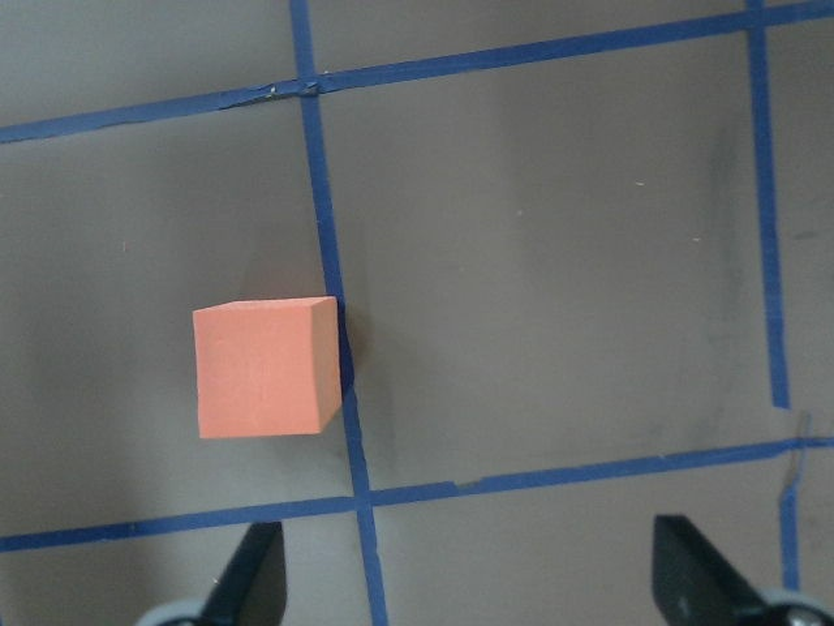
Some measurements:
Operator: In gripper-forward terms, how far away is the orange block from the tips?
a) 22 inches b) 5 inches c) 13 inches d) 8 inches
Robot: b) 5 inches
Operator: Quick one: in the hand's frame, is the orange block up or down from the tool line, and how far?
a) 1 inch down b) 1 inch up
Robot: b) 1 inch up
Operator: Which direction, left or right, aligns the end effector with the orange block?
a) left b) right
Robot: a) left
